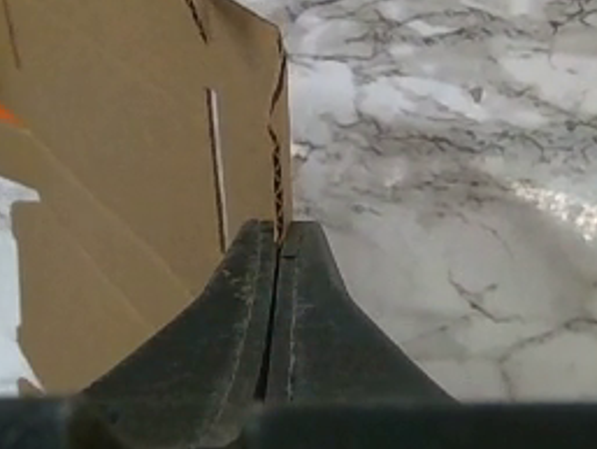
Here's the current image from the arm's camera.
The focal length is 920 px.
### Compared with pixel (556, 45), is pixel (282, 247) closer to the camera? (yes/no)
yes

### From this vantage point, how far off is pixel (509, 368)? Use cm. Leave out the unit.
36.0

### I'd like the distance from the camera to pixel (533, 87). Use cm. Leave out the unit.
37.0

